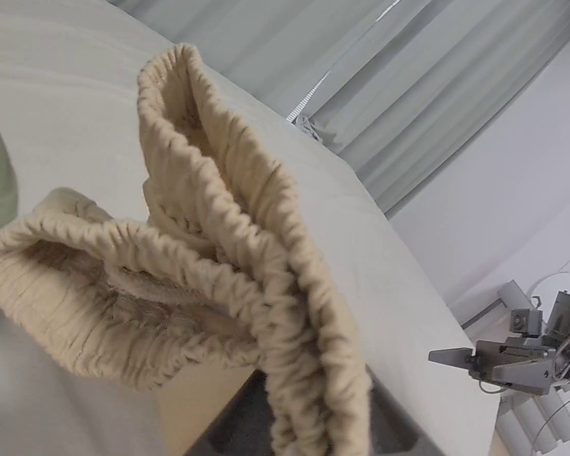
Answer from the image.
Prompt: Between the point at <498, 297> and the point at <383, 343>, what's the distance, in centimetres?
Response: about 221.1cm

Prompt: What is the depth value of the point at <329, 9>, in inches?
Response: about 36.4in

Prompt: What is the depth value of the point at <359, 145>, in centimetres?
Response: about 161.9cm

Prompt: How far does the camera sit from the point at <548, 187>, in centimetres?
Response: about 144.6cm

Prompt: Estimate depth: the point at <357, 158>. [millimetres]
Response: about 1683mm

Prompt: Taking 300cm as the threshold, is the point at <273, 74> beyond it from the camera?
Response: no

